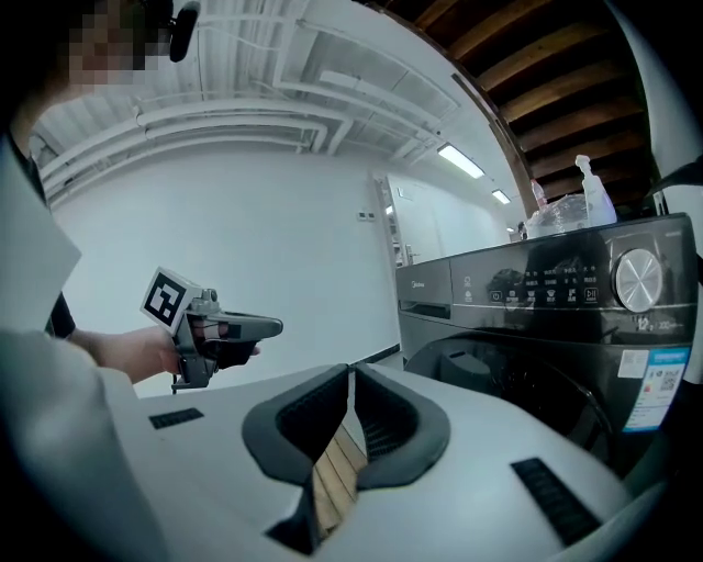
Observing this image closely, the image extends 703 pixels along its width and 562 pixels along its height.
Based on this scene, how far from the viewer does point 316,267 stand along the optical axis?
1386 mm

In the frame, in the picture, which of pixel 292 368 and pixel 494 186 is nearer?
pixel 292 368

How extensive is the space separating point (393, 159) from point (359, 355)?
2362 mm

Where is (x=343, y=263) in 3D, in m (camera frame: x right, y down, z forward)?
(-0.083, -0.164, 1.494)

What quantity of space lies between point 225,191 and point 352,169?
1266mm

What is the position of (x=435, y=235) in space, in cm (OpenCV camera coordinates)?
(111.8, -62.9, 205.2)

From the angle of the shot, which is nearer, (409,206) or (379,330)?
(379,330)

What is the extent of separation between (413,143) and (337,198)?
45.24 inches

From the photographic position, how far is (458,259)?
269mm

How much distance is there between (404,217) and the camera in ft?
5.711

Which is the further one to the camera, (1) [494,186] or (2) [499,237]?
(2) [499,237]

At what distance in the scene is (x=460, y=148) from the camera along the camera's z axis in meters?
1.783

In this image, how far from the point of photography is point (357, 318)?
1523 mm

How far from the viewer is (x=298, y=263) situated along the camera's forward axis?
4.327 feet

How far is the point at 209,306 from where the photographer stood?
19.0 centimetres

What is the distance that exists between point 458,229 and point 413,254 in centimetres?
138.4

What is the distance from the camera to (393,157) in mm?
1780
